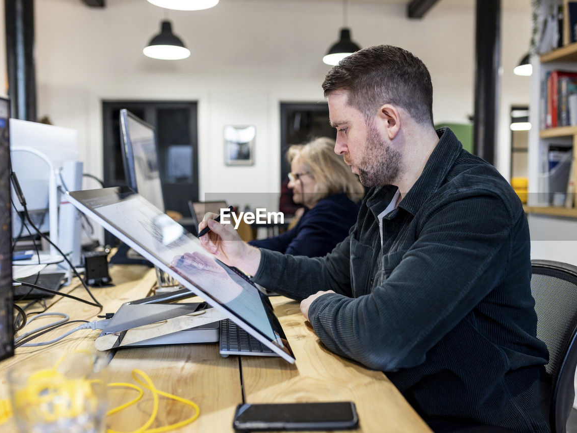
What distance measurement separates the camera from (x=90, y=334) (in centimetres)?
98

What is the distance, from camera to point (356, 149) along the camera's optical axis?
1030mm

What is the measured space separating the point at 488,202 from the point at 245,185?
16.5ft

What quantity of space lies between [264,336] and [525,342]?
496 mm

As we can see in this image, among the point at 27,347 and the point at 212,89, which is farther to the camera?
the point at 212,89

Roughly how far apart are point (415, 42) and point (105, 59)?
3.68 m

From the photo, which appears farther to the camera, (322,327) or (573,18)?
(573,18)

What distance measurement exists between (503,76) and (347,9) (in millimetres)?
2158

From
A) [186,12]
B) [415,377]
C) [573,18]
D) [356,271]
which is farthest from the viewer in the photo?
[186,12]

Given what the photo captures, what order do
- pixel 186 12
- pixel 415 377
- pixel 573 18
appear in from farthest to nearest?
pixel 186 12 → pixel 573 18 → pixel 415 377

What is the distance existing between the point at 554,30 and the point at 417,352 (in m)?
2.14

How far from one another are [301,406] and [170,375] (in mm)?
234

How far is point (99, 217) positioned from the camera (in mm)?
695

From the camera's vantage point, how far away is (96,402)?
20.1 inches

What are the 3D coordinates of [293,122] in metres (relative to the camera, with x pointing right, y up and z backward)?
(0.06, 1.14, -5.84)

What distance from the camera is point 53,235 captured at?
158cm

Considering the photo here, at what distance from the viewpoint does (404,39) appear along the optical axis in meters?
5.89

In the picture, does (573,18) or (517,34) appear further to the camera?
(517,34)

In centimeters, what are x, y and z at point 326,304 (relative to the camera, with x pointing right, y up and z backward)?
(7, -16, -87)

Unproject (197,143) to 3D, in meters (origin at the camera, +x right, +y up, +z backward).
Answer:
(-1.08, 0.86, -5.73)

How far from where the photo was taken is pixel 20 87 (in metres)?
4.43

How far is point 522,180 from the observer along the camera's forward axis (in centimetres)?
482

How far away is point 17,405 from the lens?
50cm
